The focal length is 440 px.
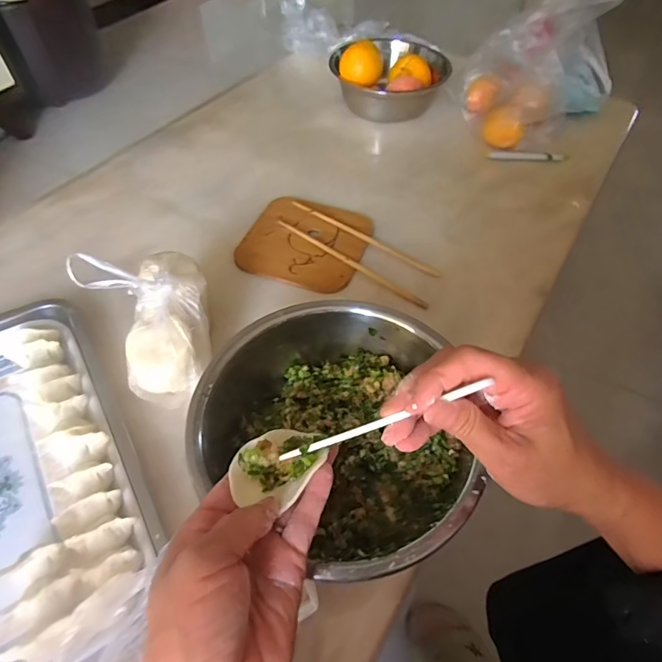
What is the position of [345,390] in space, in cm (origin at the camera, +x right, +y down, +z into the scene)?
(1.4, 5.7, 41.6)

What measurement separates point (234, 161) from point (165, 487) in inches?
21.03

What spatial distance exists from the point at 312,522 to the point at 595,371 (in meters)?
0.92

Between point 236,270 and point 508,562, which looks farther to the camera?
point 508,562

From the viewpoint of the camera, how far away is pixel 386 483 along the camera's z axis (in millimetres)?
372

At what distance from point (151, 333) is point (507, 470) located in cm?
32.3

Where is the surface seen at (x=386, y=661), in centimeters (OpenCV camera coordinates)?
(8.5, 50.5, 64.6)

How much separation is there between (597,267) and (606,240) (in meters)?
0.07

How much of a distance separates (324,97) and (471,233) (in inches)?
17.87

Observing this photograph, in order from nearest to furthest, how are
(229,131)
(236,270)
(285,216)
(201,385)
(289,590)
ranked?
1. (289,590)
2. (201,385)
3. (236,270)
4. (285,216)
5. (229,131)

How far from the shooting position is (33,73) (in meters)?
1.58

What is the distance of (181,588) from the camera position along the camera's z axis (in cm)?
18.6

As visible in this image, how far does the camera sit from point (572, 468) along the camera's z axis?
22.1cm

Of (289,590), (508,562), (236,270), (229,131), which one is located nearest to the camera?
(289,590)

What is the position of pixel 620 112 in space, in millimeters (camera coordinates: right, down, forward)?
(559, -419, 857)

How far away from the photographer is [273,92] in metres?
0.91

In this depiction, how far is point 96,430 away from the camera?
0.42 meters

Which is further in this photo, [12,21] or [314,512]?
[12,21]

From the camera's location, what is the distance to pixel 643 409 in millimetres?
905

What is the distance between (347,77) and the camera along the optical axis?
0.78m

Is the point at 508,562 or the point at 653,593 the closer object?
the point at 653,593

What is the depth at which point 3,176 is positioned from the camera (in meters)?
1.57

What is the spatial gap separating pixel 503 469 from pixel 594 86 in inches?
32.58
